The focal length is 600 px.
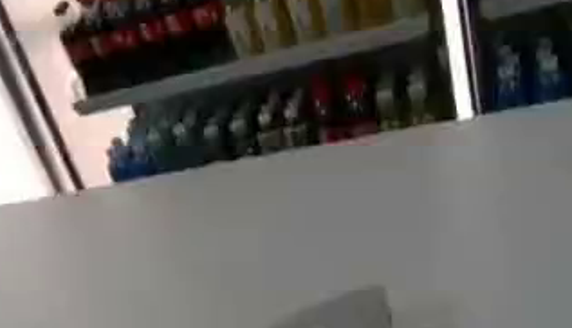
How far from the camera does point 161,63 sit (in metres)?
1.46

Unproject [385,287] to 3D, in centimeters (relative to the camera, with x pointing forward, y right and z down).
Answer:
(38.9, 6.4, 8.1)

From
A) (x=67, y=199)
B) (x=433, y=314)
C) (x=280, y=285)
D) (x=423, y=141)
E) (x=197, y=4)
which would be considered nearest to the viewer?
(x=433, y=314)

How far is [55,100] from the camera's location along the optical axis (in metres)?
2.26

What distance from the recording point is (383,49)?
1.50 metres

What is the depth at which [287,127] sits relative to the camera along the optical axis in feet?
4.66

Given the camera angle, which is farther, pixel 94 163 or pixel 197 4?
pixel 94 163

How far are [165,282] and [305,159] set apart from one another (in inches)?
8.26

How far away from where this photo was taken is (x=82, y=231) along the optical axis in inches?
23.88

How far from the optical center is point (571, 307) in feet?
1.10

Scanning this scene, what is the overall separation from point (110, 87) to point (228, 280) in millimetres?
1157

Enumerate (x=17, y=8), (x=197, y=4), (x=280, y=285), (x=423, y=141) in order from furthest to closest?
(x=17, y=8) → (x=197, y=4) → (x=423, y=141) → (x=280, y=285)

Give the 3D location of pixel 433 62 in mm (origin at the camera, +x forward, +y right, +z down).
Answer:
(1304, 305, -209)

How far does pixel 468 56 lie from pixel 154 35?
69.7 centimetres

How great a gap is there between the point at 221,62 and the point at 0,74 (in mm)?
1241

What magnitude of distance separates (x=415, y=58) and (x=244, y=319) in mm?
1180

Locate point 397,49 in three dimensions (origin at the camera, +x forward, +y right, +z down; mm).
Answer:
(1492, 263, -270)

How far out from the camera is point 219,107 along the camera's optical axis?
1.63 metres

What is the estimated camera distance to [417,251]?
41.8 centimetres

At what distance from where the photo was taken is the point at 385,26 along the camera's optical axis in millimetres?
1287

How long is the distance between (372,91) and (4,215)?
92.1cm

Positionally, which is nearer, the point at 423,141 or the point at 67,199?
the point at 423,141

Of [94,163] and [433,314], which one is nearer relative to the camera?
[433,314]
